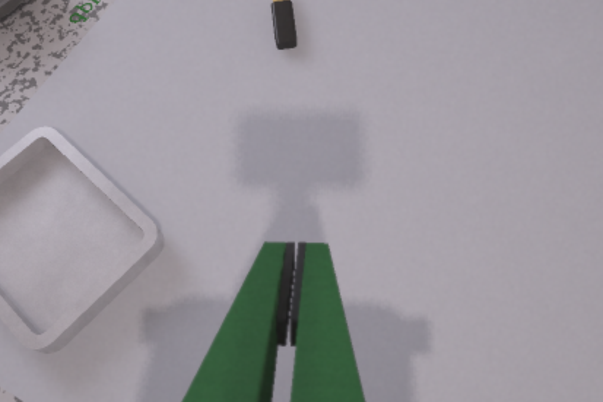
<question>left shift needed to align gripper with the tray seen at column 45, row 239? (yes/no)</question>
<answer>Yes</answer>
<question>Where along the depth axis is the tray seen at column 45, row 239, counting from the camera? [cm] Just the number.</question>
<answer>33.9</answer>
<question>Measure how far the USB stick seen at column 283, row 19 sits above or below the gripper's centerline in the wrist view. [cm]</question>
<answer>up by 0.5</answer>
